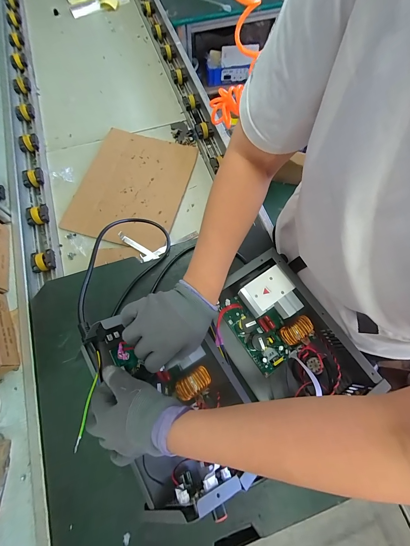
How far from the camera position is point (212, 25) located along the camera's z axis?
1.058 meters

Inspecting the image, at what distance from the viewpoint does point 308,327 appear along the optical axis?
0.422m

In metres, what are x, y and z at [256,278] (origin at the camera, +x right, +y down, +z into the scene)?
(0.089, 0.009, 0.428)

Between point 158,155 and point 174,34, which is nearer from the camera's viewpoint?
point 158,155

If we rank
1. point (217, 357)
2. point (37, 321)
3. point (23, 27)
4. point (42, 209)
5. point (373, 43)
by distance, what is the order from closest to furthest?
point (373, 43) < point (217, 357) < point (37, 321) < point (42, 209) < point (23, 27)

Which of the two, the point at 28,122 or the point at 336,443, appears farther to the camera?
the point at 28,122

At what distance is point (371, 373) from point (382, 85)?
1.232 ft

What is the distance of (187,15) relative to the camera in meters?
1.007

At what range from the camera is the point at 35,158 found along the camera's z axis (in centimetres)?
79.7

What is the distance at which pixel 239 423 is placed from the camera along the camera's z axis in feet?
0.833

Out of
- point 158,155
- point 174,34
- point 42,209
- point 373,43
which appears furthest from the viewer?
point 174,34

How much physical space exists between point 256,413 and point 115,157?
844 millimetres

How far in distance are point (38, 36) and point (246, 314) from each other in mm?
1396

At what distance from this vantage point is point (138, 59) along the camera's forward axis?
3.323 ft

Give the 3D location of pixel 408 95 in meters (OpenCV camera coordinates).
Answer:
(0.130, -0.114, 0.157)

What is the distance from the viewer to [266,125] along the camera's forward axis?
272 mm

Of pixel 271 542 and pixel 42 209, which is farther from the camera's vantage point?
pixel 42 209

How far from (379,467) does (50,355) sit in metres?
0.569

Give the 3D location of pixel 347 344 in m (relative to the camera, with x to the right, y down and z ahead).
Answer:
(0.227, 0.115, 0.394)

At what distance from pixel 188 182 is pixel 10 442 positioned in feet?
2.499

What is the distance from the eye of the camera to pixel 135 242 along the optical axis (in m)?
0.699

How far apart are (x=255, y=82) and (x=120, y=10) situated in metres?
1.405

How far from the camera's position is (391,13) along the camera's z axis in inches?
5.80
